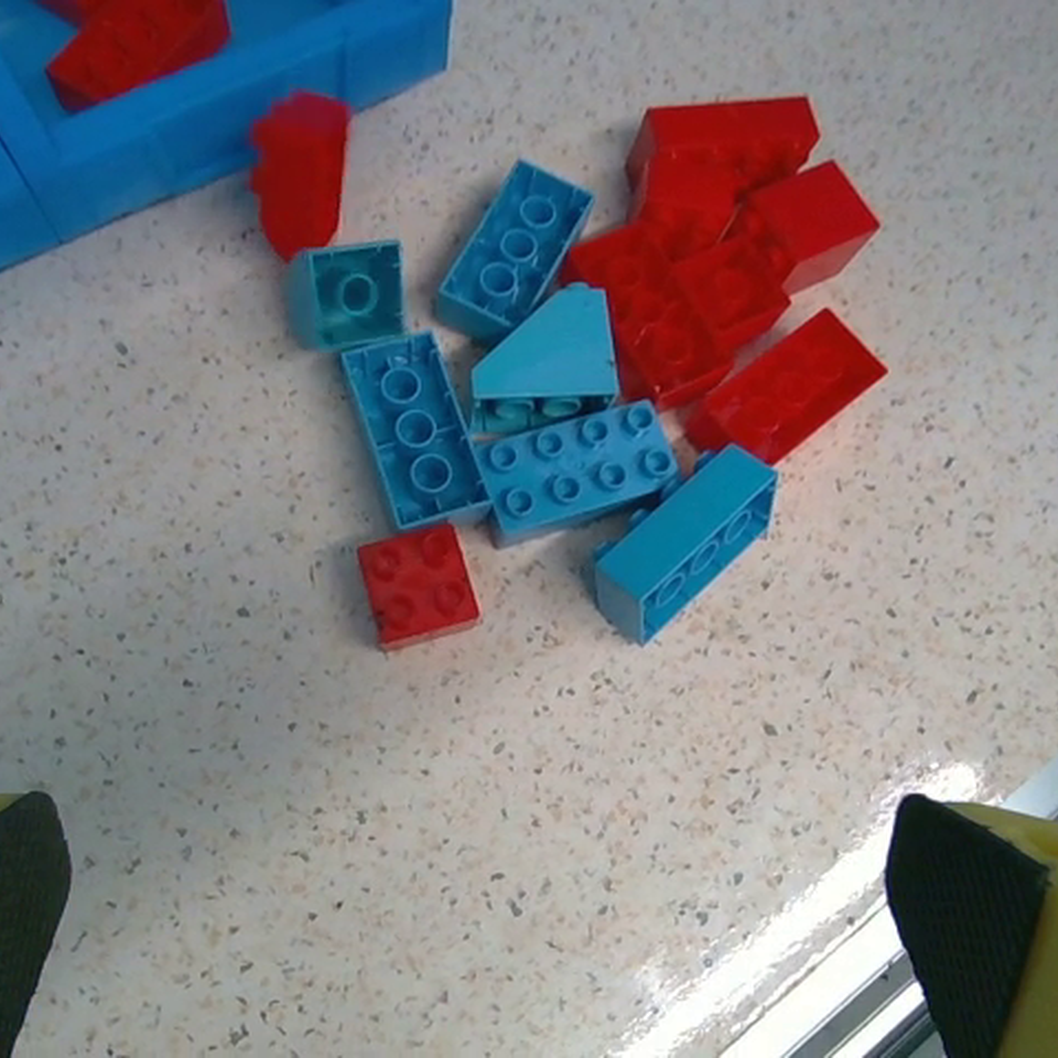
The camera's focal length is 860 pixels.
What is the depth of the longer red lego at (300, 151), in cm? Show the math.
Actual span ~ 4.9 cm
Endpoints: (300, 93), (300, 250)
Span in the image = 250 - 93 = 157 px
Depth = focal length * actual span / span in the image = 860 * 4.9 / 157 = 26.8 cm
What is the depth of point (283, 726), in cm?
26.8
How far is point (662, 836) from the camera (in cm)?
26.8
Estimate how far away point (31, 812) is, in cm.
8.8
